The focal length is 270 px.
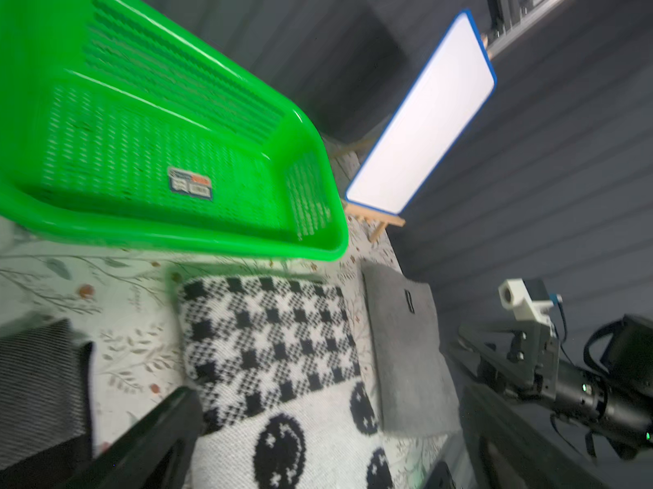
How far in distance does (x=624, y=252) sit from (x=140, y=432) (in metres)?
0.749

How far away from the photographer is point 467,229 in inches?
26.86

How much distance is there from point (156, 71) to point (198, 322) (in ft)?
0.959

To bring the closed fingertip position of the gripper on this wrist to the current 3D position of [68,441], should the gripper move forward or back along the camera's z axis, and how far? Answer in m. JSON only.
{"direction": "forward", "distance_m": 0.090}

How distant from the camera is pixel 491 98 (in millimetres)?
652

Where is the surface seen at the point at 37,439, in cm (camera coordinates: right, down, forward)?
(-18.5, 11.7, 17.7)

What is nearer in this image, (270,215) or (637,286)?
(270,215)

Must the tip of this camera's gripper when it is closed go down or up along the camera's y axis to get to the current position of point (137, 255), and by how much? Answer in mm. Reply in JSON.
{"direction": "up", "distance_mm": 40}

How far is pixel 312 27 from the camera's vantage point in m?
0.494

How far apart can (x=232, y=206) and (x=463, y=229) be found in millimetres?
562

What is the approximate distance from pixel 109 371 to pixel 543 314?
432 mm

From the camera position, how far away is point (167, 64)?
335mm

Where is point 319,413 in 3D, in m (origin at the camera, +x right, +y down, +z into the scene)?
(-0.008, 0.178, 0.312)

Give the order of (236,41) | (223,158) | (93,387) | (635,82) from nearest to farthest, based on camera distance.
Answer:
(93,387) < (223,158) < (236,41) < (635,82)

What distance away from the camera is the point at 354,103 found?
2.299 feet

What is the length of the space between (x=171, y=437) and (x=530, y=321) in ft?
1.101

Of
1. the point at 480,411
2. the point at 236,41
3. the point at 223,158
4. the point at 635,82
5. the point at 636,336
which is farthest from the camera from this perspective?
the point at 635,82

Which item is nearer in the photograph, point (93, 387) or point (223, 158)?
point (93, 387)

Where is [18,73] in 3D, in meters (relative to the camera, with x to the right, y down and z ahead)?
(-0.266, -0.139, 0.238)

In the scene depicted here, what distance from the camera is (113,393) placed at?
232mm

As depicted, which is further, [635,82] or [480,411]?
[635,82]

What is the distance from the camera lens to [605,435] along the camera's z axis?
29.1 cm

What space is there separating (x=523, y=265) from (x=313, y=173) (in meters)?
0.510

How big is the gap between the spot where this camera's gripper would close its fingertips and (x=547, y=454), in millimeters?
60

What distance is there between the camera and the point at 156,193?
1.048 feet

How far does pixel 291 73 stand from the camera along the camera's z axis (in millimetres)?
566

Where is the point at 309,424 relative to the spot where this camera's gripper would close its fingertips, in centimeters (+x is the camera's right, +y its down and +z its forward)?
(-1.9, 13.2, 20.1)
